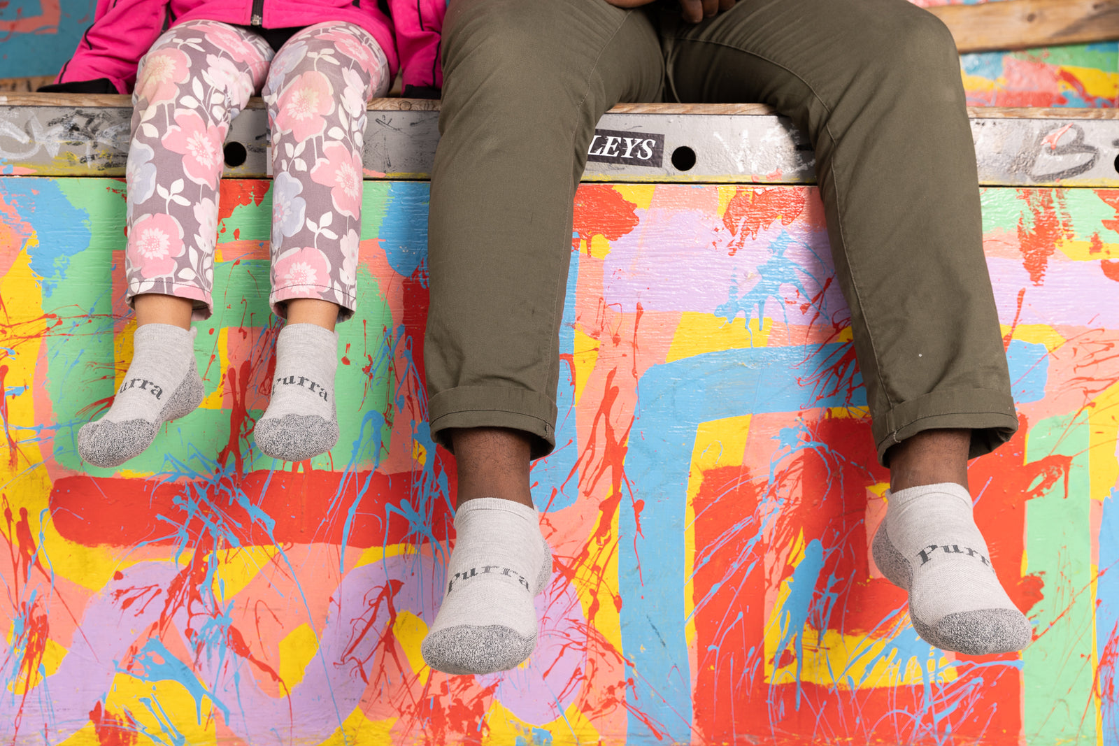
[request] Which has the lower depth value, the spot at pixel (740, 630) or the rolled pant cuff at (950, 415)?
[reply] The rolled pant cuff at (950, 415)
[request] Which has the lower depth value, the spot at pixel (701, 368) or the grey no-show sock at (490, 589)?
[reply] The grey no-show sock at (490, 589)
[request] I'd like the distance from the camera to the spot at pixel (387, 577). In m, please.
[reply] Approximately 1.045 m
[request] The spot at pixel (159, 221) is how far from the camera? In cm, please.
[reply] Approximately 91.5 cm
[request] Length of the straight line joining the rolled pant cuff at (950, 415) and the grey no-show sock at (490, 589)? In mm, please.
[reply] Approximately 493 mm
